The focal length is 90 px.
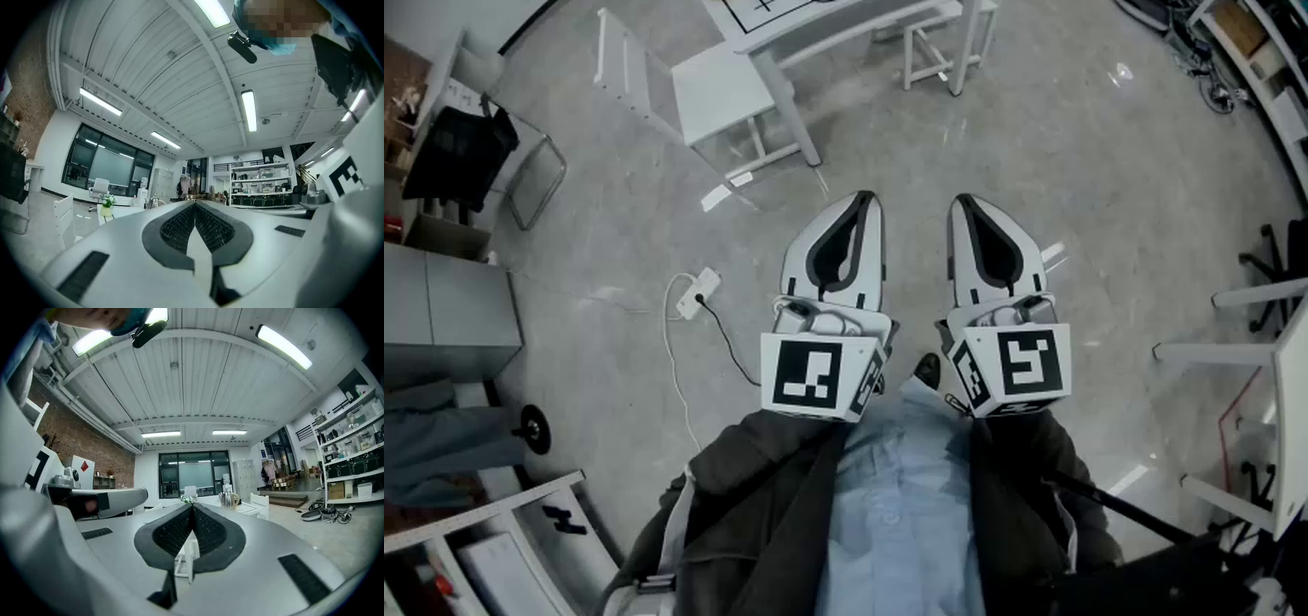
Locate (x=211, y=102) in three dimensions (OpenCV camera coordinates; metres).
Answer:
(0.375, -1.141, 1.787)

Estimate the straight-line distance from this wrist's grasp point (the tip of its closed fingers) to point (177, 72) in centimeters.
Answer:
185.8

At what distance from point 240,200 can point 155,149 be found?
4.121 metres

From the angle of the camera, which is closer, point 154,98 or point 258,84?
point 258,84

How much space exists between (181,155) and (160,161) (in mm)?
1257

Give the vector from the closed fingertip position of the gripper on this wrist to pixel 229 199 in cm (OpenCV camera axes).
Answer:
(113.0, 132.7, 244.1)

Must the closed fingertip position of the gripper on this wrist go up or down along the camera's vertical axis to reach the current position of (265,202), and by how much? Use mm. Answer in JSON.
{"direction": "down", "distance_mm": 1278}

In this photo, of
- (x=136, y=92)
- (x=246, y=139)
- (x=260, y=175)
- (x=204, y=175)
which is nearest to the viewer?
(x=136, y=92)

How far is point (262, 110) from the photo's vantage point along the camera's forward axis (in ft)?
5.638

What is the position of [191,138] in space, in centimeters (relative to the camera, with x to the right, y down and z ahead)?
(-7.1, -61.7, 334.8)

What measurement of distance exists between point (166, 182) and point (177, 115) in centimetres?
296.5

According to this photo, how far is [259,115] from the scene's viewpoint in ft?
6.118

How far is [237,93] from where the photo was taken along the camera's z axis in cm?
147.7

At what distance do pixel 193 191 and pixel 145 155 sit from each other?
12.559 feet

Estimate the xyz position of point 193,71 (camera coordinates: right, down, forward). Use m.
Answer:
(-0.002, -1.398, 1.192)

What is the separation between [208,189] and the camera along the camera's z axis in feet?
22.422

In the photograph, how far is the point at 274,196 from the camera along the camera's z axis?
2.056 m

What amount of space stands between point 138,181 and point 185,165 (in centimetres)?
314.7

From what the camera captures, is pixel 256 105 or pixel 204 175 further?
pixel 204 175

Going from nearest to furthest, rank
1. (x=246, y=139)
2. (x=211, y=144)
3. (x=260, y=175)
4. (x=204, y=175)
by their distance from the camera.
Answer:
(x=260, y=175), (x=246, y=139), (x=211, y=144), (x=204, y=175)

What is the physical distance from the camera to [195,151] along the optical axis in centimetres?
445.7

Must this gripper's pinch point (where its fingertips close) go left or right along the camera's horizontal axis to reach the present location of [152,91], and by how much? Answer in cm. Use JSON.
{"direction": "left", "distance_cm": 88.4}

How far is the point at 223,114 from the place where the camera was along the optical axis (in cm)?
206.1

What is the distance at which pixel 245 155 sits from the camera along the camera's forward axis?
24.884 feet

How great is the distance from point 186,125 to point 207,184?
5549 mm

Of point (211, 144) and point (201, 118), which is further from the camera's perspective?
point (211, 144)

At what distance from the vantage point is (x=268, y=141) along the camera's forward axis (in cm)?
281.4
